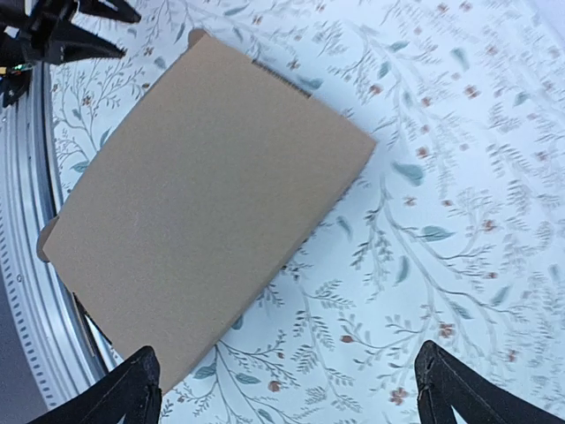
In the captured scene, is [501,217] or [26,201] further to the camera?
[26,201]

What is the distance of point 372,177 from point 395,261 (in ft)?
0.25

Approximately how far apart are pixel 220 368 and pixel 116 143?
22.4 cm

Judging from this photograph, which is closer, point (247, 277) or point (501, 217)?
point (247, 277)

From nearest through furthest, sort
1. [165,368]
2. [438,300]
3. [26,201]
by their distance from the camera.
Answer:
[165,368] < [438,300] < [26,201]

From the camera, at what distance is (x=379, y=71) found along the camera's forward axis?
10.88 inches

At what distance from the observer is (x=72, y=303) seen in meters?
0.29

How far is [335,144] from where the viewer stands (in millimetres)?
206

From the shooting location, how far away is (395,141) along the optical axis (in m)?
0.26

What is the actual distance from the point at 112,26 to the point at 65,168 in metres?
0.22

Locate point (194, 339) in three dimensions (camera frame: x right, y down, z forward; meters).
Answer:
(-0.064, 0.093, 0.198)

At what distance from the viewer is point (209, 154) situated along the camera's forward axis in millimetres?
216

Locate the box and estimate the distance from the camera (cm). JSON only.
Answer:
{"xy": [202, 203], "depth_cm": 21.1}

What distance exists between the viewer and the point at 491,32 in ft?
0.89

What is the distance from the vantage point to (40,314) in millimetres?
282

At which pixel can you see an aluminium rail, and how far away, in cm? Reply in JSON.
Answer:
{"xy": [26, 265], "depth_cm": 29.4}

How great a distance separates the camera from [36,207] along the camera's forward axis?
0.30 m

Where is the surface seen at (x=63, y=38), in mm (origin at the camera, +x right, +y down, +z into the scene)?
(-188, -147, 179)

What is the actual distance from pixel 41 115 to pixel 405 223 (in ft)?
1.63
